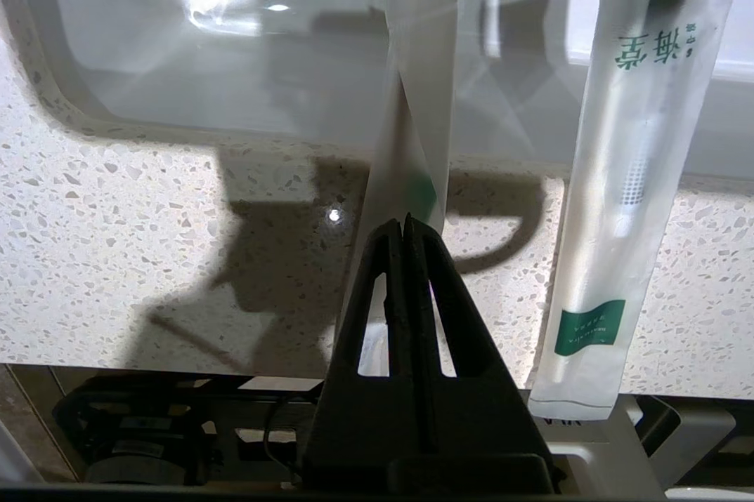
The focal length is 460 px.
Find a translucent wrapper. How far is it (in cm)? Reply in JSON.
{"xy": [656, 41], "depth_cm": 12.2}
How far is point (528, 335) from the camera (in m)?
0.21
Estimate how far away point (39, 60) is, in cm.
14.3
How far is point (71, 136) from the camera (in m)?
0.15
